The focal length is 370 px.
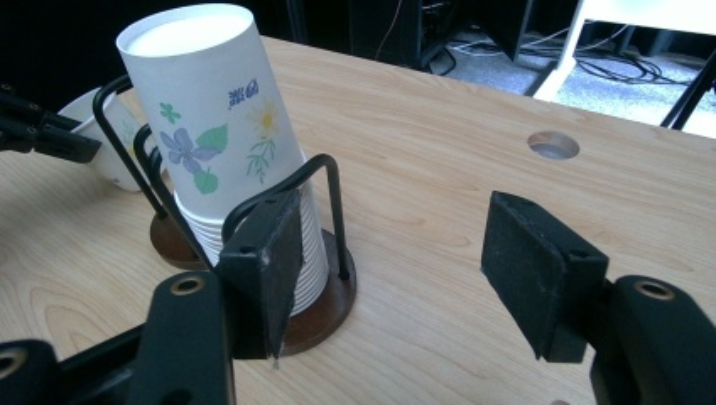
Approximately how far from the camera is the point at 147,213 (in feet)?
1.134

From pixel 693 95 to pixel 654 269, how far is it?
80.7 cm

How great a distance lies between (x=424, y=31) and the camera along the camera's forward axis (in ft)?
5.431

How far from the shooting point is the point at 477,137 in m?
0.395

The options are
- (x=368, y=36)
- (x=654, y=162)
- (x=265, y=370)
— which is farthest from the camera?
(x=368, y=36)

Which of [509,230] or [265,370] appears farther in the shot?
[265,370]

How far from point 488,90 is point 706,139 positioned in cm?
22.2

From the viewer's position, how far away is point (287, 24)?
1473mm

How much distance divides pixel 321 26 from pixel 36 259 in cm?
141.3

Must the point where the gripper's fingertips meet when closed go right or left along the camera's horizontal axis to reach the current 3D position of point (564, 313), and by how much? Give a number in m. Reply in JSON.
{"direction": "right", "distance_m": 0.032}

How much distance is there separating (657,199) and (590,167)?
5.9 centimetres

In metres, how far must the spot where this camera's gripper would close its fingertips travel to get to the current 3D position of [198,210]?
0.107

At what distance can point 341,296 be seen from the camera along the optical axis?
0.259 meters

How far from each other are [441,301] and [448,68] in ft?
5.609

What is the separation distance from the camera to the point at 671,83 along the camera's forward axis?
151.1cm

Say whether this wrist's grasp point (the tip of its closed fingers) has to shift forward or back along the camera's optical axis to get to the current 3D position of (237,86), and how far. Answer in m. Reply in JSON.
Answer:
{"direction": "forward", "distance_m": 0.030}

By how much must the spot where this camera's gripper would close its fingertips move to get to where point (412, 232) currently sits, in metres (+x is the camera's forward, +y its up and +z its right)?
(0.196, -0.019, 0.038)

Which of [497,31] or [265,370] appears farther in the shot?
[497,31]

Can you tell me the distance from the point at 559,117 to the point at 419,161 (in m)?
0.178

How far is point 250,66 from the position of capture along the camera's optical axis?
14.4 centimetres

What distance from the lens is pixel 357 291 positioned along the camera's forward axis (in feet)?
0.891

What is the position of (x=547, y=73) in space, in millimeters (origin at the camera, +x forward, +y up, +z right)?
(1661, 586, 867)

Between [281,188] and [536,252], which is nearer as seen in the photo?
[536,252]

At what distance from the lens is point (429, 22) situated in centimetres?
166.4

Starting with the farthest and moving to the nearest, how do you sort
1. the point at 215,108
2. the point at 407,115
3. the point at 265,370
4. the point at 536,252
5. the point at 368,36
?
the point at 368,36, the point at 407,115, the point at 265,370, the point at 215,108, the point at 536,252

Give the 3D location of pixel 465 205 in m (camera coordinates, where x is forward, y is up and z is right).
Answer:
(0.326, -0.003, 0.096)

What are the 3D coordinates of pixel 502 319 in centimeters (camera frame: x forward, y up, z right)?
(24.8, -8.0, 9.8)
